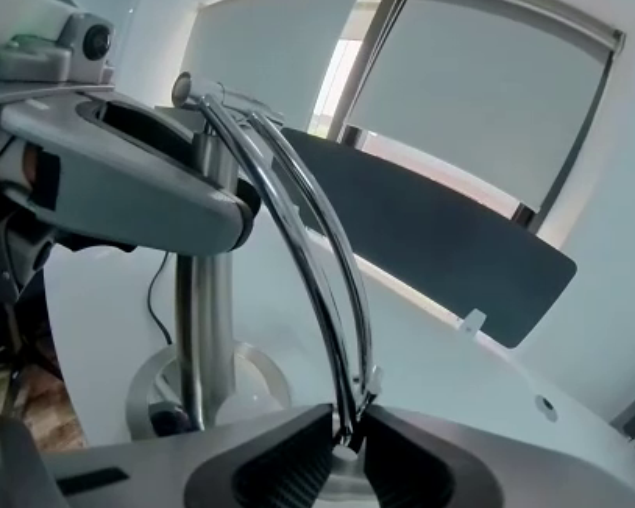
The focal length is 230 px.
<question>Looking at this photo, what's the depth of the spot at x=253, y=320?</question>
<answer>~34.2 centimeters</answer>
<question>Let me know the depth of the spot at x=414, y=89.</question>
<answer>~66.4 centimeters</answer>
<question>Looking at this photo, is the spot at x=314, y=370 farther from the camera than the spot at x=378, y=169? Answer yes or no.</question>
<answer>no</answer>
<question>What's the distance from my viewpoint to the spot at x=351, y=225?</question>
<answer>~58.8 centimeters</answer>
<question>Estimate the distance from the camera to the spot at x=515, y=352.</question>
<answer>~40.5 centimeters</answer>
